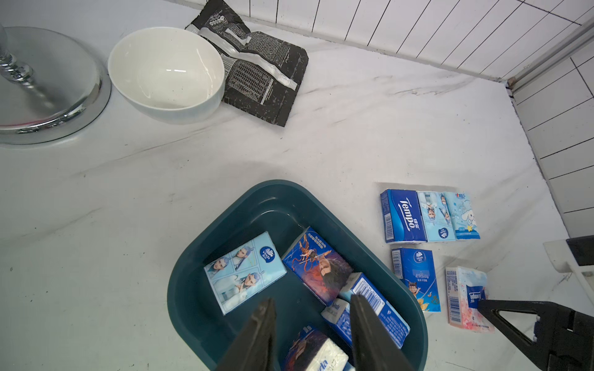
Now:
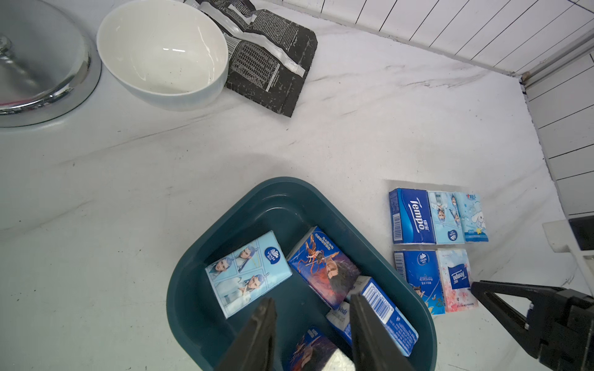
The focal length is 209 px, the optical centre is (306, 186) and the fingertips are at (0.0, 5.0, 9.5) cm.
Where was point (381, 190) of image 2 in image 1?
[373, 192]
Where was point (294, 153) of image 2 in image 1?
[288, 159]
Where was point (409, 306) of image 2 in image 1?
[401, 301]
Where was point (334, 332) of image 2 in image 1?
[327, 326]
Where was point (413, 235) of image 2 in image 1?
[404, 233]
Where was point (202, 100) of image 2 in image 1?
[201, 114]
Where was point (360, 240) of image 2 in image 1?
[352, 239]
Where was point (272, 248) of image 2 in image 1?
[267, 248]
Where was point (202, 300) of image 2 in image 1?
[201, 297]
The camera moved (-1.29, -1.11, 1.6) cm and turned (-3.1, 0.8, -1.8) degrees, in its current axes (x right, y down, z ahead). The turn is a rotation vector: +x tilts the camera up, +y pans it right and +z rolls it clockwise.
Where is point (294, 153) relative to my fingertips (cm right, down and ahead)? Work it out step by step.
In image 1: (288, 159)
Lens distortion: small
With the camera's turn undone = (288, 159) rotated by (3.1, -0.8, 1.8) degrees = (286, 147)
Disparity in x = 286 - 294 = -8 px, too small to triangulate
Depth ≈ 29.0 cm
Right of the camera ≈ -1.7 cm
Down from the camera ≈ -4.3 cm
Offset = (right, down, depth) - fingertips = (-1.7, -4.3, 29.0) - (0.0, 5.0, 9.5) = (-1.7, -9.3, 19.5) cm
Between the fingers? no
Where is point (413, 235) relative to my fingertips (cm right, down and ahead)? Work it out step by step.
In image 1: (404, 233)
Lens distortion: small
With the camera's turn undone = (404, 233) rotated by (3.1, -0.8, 1.8) degrees = (398, 224)
Disparity in x = 398 - 413 = -15 px
Pixels from centre = 398 - 306 = 92 px
Depth = (focal length × move right - pixels from centre × move ahead) / disparity = (209 × (-1.29) - 92 × 1.6) / (-15) = (-269.61 - 147.2) / (-15) = -416.81 / (-15) = 27.8 cm
Right of the camera ≈ 14.1 cm
Down from the camera ≈ 6.1 cm
Offset = (right, down, depth) - fingertips = (14.1, 6.1, 27.8) - (0.0, 5.0, 9.5) = (14.1, 1.1, 18.3) cm
Between the fingers? no
